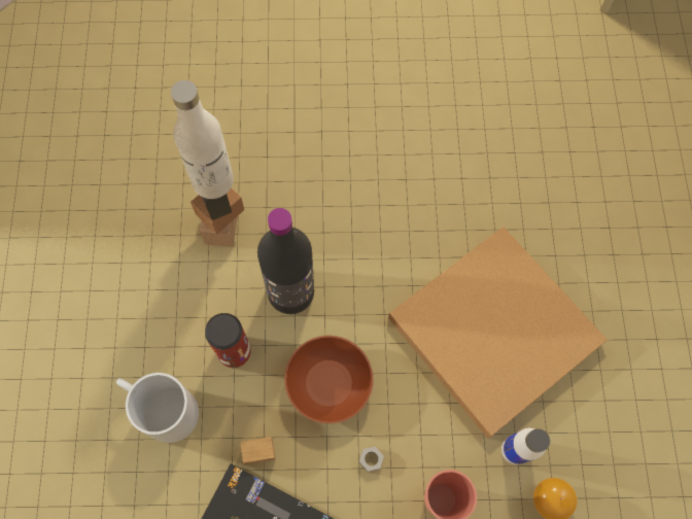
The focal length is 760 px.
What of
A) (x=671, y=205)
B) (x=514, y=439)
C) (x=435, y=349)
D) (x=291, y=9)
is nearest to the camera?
(x=514, y=439)

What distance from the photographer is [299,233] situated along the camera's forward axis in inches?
40.42

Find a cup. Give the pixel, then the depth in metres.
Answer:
(450, 495), 1.117 metres

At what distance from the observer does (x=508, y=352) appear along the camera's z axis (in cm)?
116.5

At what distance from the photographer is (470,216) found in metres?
1.27

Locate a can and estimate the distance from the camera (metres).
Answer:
[228,340], 1.055 metres

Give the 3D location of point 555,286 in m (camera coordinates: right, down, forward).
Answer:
(0.328, 0.043, 1.202)

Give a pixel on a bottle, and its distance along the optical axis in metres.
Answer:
[525,446], 1.035 metres

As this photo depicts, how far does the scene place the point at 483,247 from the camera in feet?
4.01

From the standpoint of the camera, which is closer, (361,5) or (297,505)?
(297,505)

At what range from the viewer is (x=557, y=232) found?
126.6 cm

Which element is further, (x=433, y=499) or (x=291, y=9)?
(x=291, y=9)

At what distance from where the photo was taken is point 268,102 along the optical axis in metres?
1.34

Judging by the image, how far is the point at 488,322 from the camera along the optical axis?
46.46 inches

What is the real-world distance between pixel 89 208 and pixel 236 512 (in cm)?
55.4

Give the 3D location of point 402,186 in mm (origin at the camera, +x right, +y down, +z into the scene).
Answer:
(95, -123, 1288)

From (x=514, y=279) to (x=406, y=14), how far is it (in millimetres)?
546

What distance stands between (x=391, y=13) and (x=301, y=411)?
29.61 inches

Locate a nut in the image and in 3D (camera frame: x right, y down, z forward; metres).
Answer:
[377,453], at (0.046, 0.286, 1.122)

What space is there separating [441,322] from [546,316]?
0.535ft

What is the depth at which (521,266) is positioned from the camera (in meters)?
1.21
